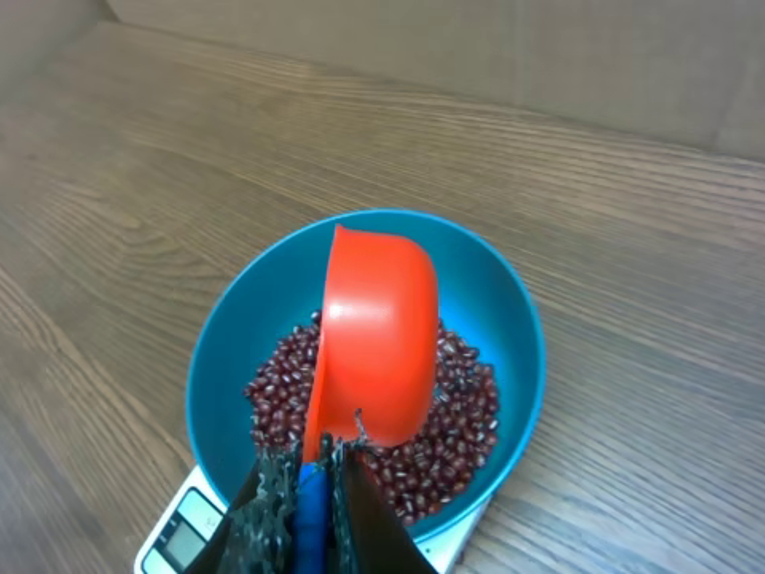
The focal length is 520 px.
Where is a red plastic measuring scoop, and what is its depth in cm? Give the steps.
Position in the image: (381, 305)
Endpoints: (366, 429), (393, 235)
Span in the image = sqrt((393 - 366)**2 + (429 - 235)**2) = 196 px
Actual span ~ 5.2 cm
Depth = focal length * actual span / span in the image = 520 * 5.2 / 196 = 13.8 cm
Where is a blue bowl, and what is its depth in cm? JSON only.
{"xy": [271, 297], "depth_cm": 29.9}
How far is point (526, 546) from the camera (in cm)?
26.2
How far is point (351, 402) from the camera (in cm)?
12.7
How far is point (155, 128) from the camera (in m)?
0.597
